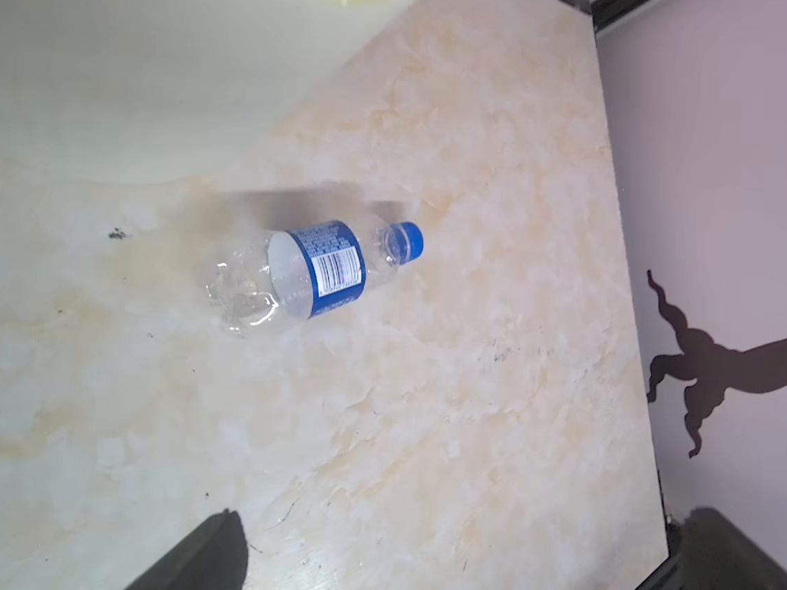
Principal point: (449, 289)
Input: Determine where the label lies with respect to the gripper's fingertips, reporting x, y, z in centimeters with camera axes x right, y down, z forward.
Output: (-8.5, -6.8, 21.2)
